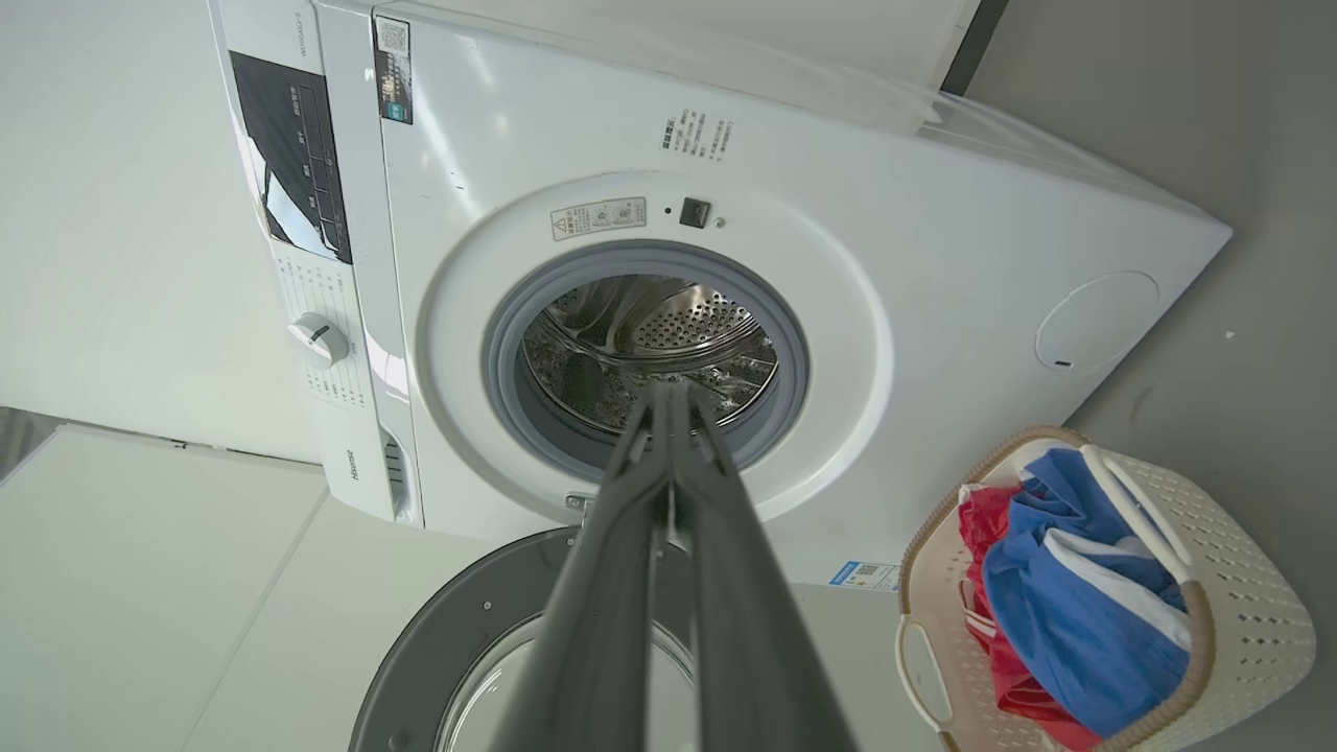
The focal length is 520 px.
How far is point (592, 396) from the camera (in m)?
0.826
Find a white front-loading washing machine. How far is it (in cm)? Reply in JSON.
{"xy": [614, 210], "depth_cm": 42.6}
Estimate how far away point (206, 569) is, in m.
1.260
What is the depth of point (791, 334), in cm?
50.0
